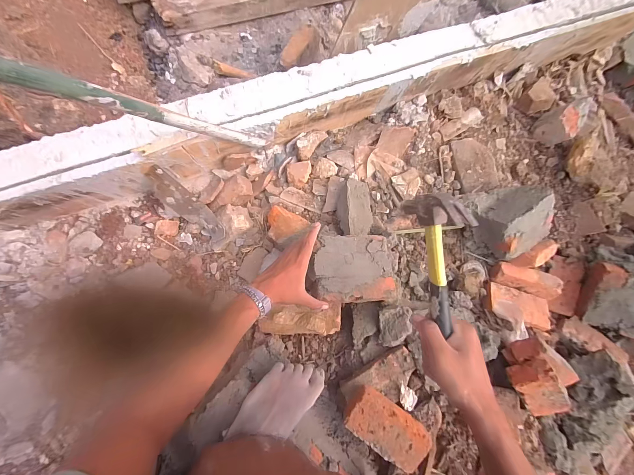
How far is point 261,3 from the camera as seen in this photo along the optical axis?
0.834m

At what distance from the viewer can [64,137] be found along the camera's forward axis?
0.555 meters

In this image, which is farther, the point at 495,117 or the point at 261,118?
the point at 495,117

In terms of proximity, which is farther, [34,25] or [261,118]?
[34,25]

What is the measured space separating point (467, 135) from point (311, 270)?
60.8 centimetres

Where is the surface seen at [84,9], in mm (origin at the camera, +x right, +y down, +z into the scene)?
(-752, -740, 882)

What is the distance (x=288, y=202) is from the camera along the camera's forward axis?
0.715 metres

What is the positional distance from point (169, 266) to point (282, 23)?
0.852 meters

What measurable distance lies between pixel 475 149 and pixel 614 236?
1.557 ft

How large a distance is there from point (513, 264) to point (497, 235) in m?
0.104

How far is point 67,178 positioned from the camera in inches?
21.25

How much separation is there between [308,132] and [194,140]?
292mm

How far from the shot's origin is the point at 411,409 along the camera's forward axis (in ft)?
1.842

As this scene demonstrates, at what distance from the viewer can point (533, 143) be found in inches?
31.54

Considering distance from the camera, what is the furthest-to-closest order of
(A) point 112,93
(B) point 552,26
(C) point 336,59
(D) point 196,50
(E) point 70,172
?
(D) point 196,50
(B) point 552,26
(C) point 336,59
(E) point 70,172
(A) point 112,93

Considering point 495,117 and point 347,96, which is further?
point 495,117

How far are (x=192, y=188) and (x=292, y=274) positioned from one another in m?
0.429

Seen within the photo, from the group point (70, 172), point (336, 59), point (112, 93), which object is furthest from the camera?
point (336, 59)

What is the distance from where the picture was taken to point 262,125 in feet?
1.985

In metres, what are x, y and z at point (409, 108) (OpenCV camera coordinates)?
(0.252, -0.353, 0.745)

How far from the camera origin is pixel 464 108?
31.23 inches

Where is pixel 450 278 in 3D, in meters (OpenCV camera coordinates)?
(0.336, 0.103, 0.692)

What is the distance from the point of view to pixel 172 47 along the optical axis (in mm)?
846
